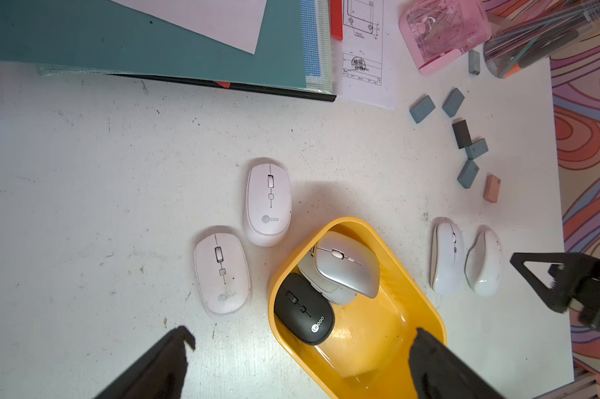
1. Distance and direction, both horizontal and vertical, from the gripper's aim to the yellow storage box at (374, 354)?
12 centimetres right; 26 centimetres down.
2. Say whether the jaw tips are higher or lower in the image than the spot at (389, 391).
In the image, the jaw tips appear higher than the spot at (389, 391).
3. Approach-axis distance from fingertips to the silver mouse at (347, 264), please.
18 centimetres.
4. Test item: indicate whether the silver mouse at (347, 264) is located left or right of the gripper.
Right.
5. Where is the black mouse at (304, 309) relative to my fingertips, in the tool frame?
In the end effector's own frame, reaching the black mouse at (304, 309) takes a move of 1 centimetre right, 16 centimetres down and 16 centimetres forward.
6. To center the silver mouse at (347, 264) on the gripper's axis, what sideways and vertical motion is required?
Move the gripper 6 centimetres right and 11 centimetres down.
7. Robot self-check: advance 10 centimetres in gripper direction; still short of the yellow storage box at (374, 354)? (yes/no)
Yes.
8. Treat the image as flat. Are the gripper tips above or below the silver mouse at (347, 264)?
In the image, the gripper tips are below the silver mouse at (347, 264).
